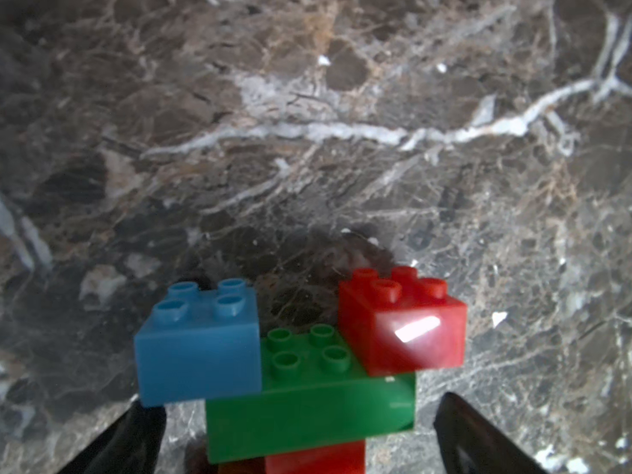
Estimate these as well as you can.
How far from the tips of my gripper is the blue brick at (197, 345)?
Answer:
42 millimetres, roughly.
